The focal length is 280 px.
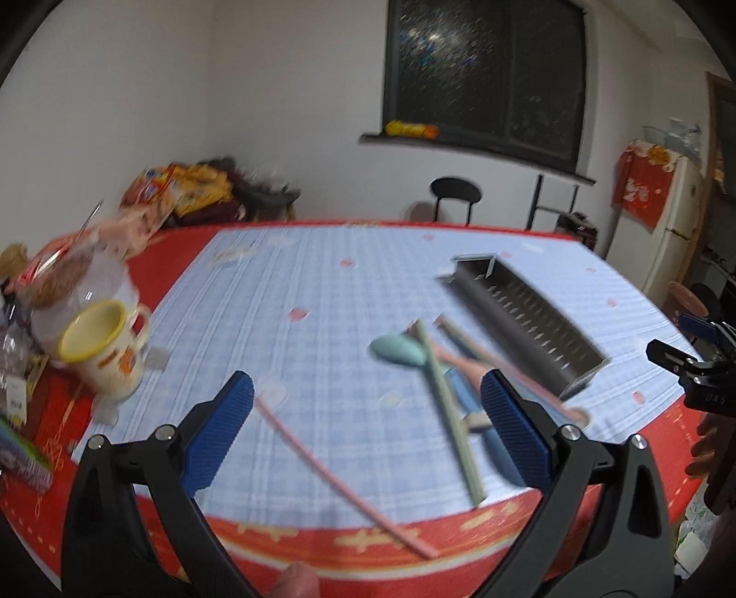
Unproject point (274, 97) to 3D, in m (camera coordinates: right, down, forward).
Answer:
(-0.436, -0.923, 1.034)

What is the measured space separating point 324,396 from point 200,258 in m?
0.415

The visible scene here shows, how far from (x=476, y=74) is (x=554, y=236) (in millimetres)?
1093

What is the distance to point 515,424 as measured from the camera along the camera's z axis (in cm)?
7.7

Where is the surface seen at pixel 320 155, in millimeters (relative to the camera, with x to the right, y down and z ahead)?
(-227, -669, 1223)

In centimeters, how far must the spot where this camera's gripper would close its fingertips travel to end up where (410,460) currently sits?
14.4

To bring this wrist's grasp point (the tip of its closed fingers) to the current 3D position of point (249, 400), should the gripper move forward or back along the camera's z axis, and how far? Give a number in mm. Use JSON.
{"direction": "back", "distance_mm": 25}

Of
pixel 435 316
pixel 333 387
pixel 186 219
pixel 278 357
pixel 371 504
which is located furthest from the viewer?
pixel 186 219

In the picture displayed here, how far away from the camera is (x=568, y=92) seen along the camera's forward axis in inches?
44.97

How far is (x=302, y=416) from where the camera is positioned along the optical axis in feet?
0.818

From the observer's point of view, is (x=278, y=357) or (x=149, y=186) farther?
(x=149, y=186)

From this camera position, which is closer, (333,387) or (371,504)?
(371,504)

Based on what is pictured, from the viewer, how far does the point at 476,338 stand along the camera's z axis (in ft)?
1.162

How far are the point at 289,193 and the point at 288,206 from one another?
0.439 feet

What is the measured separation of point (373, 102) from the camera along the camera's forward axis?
111.1cm

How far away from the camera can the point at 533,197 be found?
1.441 meters

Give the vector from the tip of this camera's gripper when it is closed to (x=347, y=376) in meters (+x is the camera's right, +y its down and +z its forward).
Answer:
(-0.021, 0.051, 0.165)

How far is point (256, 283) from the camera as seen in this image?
17.27 inches

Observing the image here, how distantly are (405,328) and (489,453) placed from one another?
0.194 m

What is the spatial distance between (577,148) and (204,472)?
2258 mm

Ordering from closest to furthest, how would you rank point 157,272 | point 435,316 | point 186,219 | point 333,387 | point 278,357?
point 333,387, point 278,357, point 435,316, point 157,272, point 186,219

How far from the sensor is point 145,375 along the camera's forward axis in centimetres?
25.6

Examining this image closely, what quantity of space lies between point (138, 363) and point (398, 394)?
0.973ft

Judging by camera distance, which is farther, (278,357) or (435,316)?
(435,316)

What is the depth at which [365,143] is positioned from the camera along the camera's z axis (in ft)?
3.993

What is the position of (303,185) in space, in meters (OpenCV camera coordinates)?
(-0.313, -0.540, 1.287)

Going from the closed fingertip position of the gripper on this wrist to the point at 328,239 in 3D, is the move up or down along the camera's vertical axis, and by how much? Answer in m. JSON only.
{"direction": "up", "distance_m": 0.155}
